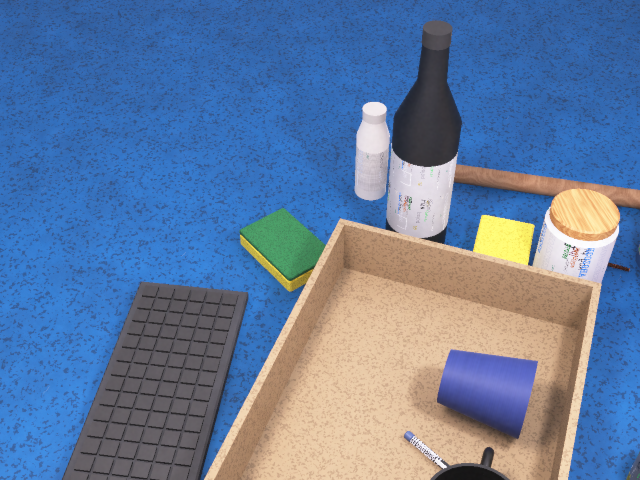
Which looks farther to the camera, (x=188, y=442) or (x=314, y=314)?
(x=314, y=314)

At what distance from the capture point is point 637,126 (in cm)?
122.5

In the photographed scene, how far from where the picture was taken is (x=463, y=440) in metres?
0.839

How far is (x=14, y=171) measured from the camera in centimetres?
115.2

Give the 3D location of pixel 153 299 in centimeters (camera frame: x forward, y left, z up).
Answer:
(95.8, 19.3, -6.9)

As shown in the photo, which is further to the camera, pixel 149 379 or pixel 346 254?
pixel 346 254

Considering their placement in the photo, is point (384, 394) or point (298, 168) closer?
point (384, 394)

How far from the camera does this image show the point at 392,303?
97.1 cm

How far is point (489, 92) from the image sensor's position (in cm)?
128.9

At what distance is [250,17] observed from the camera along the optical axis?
145.6cm

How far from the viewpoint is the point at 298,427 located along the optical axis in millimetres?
850

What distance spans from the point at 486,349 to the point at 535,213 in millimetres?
248

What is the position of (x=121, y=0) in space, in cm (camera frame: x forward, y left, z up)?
(150.1, 36.0, 43.4)

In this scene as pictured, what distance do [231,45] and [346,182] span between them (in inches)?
15.80

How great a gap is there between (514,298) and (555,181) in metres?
0.226

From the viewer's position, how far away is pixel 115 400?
0.857 m

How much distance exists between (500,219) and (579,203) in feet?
0.407

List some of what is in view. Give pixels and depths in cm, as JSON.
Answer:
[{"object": "sponge", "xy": [283, 247], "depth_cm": 100.7}, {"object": "keyboard", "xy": [161, 386], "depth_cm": 87.0}]
